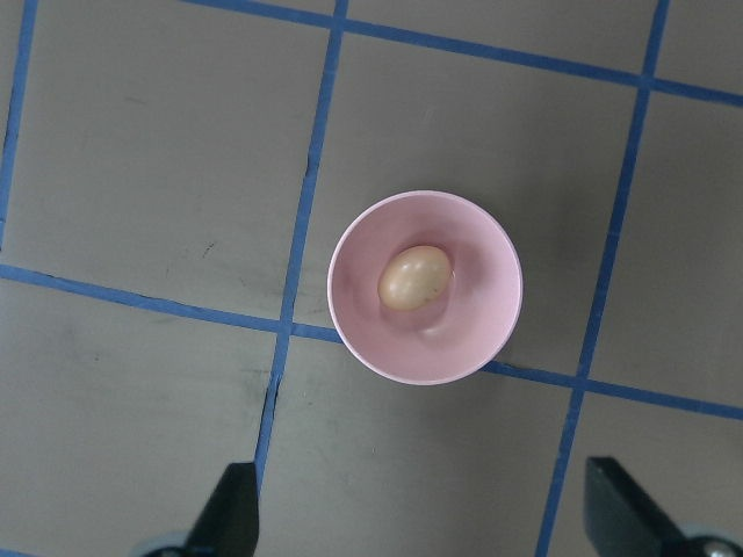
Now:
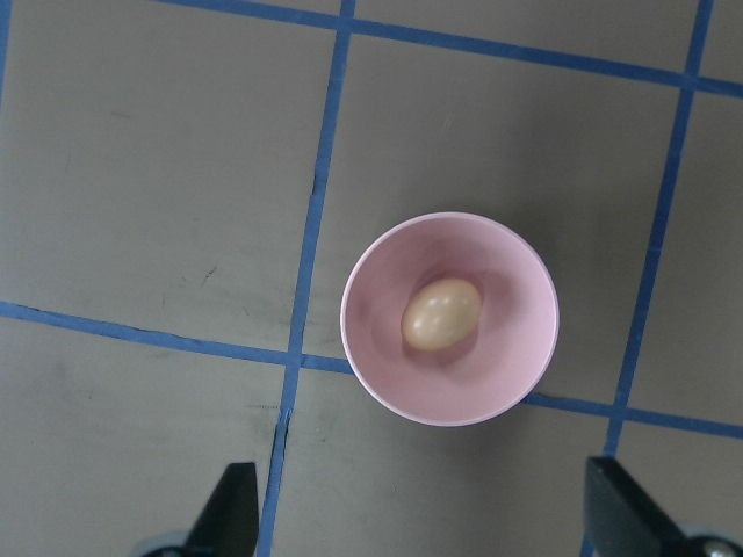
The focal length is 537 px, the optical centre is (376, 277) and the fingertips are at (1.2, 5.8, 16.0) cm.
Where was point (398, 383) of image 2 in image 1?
[378, 346]
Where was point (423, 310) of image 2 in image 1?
[398, 273]
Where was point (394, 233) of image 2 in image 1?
[375, 209]
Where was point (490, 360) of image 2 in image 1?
[460, 324]
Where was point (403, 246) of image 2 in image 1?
[383, 220]
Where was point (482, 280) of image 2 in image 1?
[453, 250]
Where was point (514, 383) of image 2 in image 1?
[482, 346]
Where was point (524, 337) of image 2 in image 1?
[490, 303]
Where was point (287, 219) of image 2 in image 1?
[282, 199]
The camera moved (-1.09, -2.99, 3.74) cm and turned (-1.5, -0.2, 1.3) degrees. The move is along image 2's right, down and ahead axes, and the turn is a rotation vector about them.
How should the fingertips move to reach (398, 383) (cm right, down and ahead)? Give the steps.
Same point in image 1: (378, 346)
Lens distortion: small
Without the rotation = (378, 346) rotated by (1.5, 0.2, -1.3) degrees = (381, 332)
Shift in y = 332 − 383 = -51 px
Pixels from centre = 332 − 277 = 55 px
Depth = (focal length × move down − pixels from centre × move ahead) / shift = (537 × (-2.99) − 55 × 3.74) / (-51) = (-1605.63 − 205.7) / (-51) = -1811.33 / (-51) = 35.5 cm
Right of the camera = (x − centre x) × depth / focal length = (398 − 376) × 35.5 / 537 = 1.5 cm
Down from the camera = (y − centre y) × depth / focal length = (383 − 277) × 35.5 / 537 = 7.0 cm
From the fingertips = (right, down, depth) − fingertips = (1.5, 7.0, 35.5) − (1.2, 5.8, 16.0) = (0.3, 1.2, 19.5) cm
Between the fingers? no
